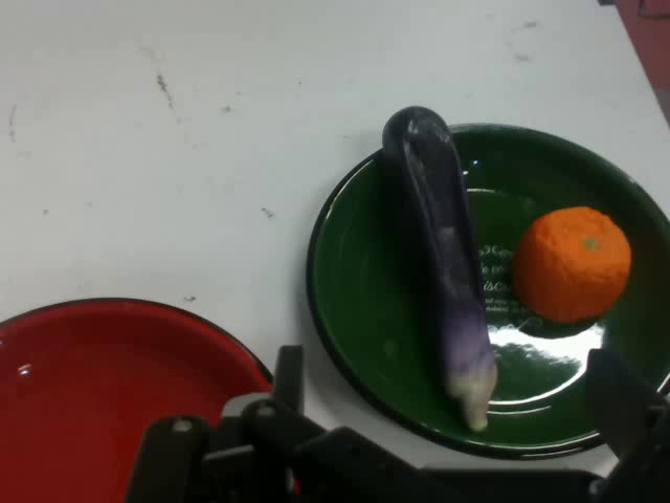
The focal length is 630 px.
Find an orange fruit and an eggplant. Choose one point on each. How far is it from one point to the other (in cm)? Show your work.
Orange fruit: at (571, 262), depth ≈ 35.0 cm
Eggplant: at (420, 151), depth ≈ 38.2 cm
Offset in the image plane ≈ 10.3 cm
Depth offset = 38.2 - 35.0 = 3.2 cm
Distance = √(offset in the image plane² + depth offset²) = √(10.3² + 3.2²) = 10.8 cm
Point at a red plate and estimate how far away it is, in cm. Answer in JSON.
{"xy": [94, 369], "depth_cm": 36.3}
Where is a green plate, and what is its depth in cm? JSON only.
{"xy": [369, 283], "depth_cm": 39.7}
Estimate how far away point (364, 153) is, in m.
0.46
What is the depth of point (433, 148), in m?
0.38
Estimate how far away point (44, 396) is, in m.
0.36
